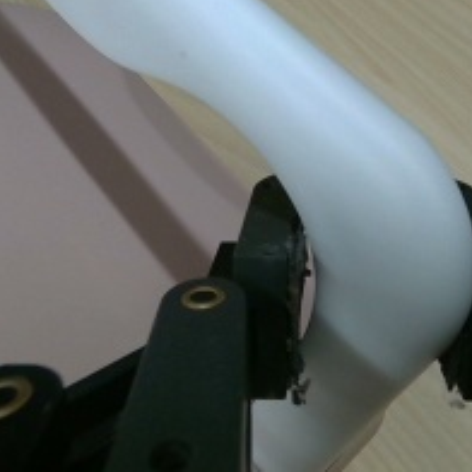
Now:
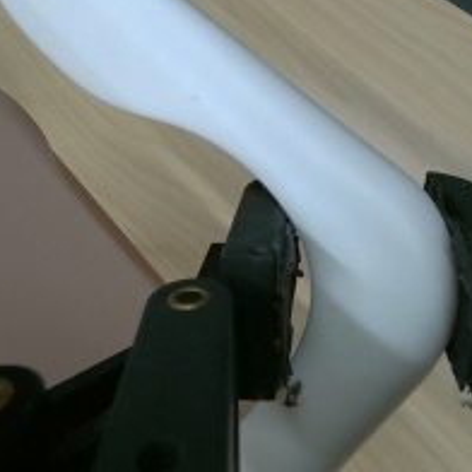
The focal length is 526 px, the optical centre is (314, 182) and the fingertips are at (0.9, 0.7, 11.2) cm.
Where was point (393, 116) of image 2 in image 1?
[434, 100]
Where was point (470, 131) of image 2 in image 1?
out of view
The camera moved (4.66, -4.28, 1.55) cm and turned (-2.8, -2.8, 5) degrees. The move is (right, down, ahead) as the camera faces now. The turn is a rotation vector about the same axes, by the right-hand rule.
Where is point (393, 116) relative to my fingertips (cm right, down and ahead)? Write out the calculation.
Same point in image 1: (434, 100)
Lens distortion: small
Corrected for the turn = (434, 100) rotated by (2.8, 2.8, -5) degrees = (454, 61)
Shift in x = 454 − 393 = 61 px
Pixels from centre = 454 − 314 = 140 px
Depth = (focal length × move right − pixels from centre × move ahead) ÷ shift = (526 × 4.66 − 140 × 1.55) ÷ 61 = (2451.16 − 217) ÷ 61 = 2234.16 ÷ 61 = 36.6 cm
Right of the camera = (x − centre x) × depth ÷ focal length = (393 − 314) × 36.6 ÷ 526 = 5.5 cm
Down from the camera = (y − centre y) × depth ÷ focal length = (116 − 182) × 36.6 ÷ 526 = -4.6 cm
From the fingertips = (right, down, depth) − fingertips = (5.5, -4.6, 36.6) − (0.9, 0.7, 11.2) = (4.6, -5.3, 25.4) cm
Between the fingers? no
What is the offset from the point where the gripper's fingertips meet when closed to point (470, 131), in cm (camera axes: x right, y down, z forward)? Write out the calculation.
Same point in image 1: out of view, so can't triangulate
Estimated depth ≈ 35.6 cm
Right of the camera = (x − centre x) × depth ÷ focal length = (470 − 314) × 35.6 ÷ 526 = 10.6 cm
Down from the camera = (y − centre y) × depth ÷ focal length = (131 − 182) × 35.6 ÷ 526 = -3.5 cm
From the fingertips = (right, down, depth) − fingertips = (10.6, -3.5, 35.6) − (0.9, 0.7, 11.2) = (9.7, -4.2, 24.4) cm
Between the fingers? no
